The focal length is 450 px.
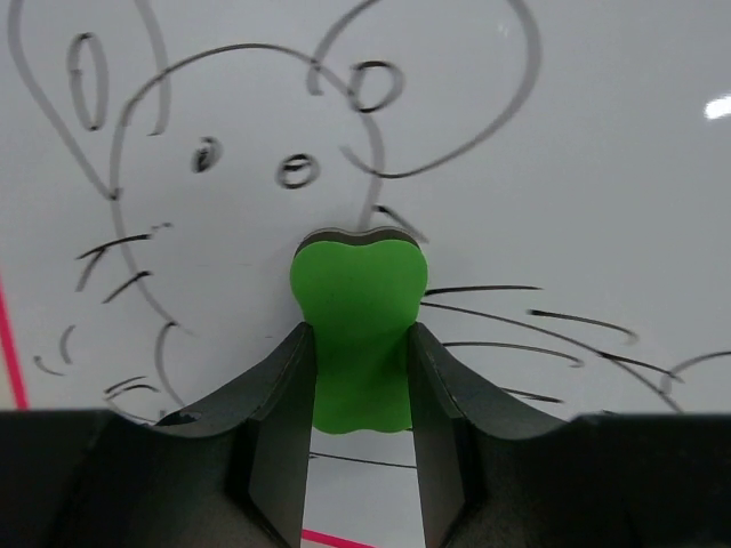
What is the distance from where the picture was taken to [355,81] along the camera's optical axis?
0.440 ft

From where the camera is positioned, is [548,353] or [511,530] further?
[548,353]

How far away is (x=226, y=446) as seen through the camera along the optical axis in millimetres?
53

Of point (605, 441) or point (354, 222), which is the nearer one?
point (605, 441)

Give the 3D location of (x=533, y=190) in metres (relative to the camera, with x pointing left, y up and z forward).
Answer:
(-0.053, 0.029, 0.143)

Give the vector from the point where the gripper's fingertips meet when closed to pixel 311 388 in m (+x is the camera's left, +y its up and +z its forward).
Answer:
(0.014, -0.013, -0.023)

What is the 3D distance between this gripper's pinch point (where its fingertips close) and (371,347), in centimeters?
0.9

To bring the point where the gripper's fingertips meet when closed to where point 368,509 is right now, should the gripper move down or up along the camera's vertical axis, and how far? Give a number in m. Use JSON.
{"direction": "down", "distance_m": 0.086}

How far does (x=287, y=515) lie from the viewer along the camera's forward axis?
91 millimetres

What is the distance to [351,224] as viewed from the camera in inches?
5.95

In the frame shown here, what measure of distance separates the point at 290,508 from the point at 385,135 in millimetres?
106

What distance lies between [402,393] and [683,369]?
0.104 m

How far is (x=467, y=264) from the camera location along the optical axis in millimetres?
153

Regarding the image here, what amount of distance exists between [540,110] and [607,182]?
1.25 inches

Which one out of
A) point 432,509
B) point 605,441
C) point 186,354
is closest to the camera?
point 605,441

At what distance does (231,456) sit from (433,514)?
5.8cm

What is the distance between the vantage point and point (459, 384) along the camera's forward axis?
0.092 metres

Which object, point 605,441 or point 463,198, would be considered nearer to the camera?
point 605,441

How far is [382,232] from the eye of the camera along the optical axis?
14.1cm

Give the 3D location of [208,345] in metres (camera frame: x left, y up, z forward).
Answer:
(0.061, -0.024, 0.170)

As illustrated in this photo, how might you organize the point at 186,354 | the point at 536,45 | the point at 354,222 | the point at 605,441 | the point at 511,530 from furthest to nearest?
1. the point at 186,354
2. the point at 354,222
3. the point at 536,45
4. the point at 511,530
5. the point at 605,441

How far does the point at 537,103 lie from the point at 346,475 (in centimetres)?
16.2

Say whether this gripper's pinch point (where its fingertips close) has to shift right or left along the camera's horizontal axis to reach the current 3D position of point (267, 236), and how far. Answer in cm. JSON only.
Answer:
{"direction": "left", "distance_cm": 3.3}

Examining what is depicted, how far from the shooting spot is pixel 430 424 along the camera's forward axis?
0.098 m

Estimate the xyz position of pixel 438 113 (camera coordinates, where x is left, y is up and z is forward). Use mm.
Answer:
(-21, 51, 136)

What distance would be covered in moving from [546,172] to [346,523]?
172 millimetres

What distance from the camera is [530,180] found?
0.142 meters
